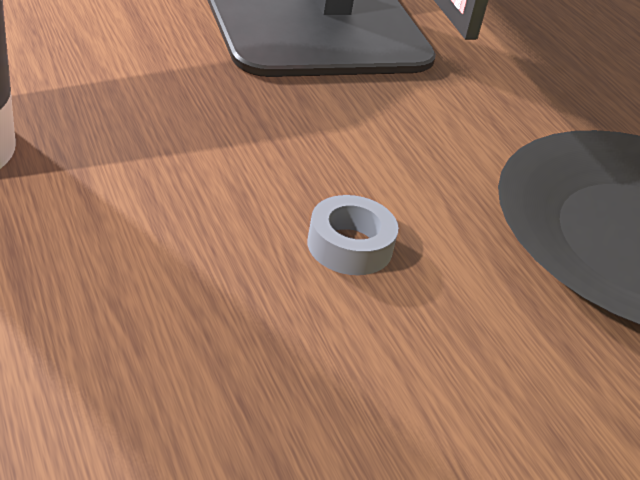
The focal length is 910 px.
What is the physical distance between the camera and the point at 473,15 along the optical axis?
0.50m

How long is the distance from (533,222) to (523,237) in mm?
27

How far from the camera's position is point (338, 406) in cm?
45.8

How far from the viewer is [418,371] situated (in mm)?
484

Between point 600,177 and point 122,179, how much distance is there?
0.33m

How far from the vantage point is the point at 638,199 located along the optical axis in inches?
24.85

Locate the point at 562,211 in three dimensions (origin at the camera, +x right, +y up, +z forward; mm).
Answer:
(162, 19, 608)

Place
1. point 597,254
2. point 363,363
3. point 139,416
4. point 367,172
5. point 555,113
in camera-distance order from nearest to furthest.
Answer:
point 139,416 < point 363,363 < point 597,254 < point 367,172 < point 555,113

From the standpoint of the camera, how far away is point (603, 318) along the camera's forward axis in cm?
53.7

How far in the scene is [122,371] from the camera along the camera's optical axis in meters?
0.46

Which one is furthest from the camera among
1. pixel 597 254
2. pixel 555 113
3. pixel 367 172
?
pixel 555 113

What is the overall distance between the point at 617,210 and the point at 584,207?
0.02m

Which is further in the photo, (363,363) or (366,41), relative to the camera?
(366,41)

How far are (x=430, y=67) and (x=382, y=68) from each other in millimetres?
45

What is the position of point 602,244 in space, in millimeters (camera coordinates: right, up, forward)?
(182, -3, 586)

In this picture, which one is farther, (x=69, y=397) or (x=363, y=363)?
(x=363, y=363)

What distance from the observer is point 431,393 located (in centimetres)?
47.4

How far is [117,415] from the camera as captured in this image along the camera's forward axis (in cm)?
43.5

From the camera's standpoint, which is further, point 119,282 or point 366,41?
point 366,41

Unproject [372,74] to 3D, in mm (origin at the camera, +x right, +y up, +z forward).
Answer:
(42, 131, 722)

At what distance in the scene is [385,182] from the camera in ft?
2.01

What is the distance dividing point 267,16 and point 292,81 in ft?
0.28

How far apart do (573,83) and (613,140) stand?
111mm
